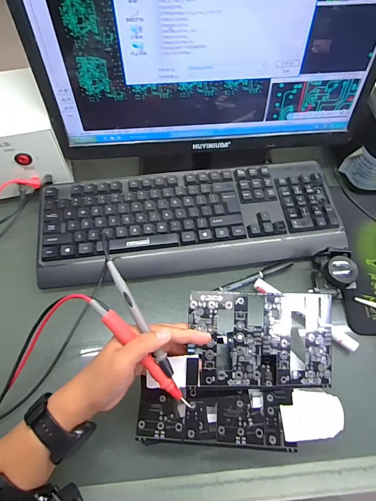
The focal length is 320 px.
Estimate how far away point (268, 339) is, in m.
0.348
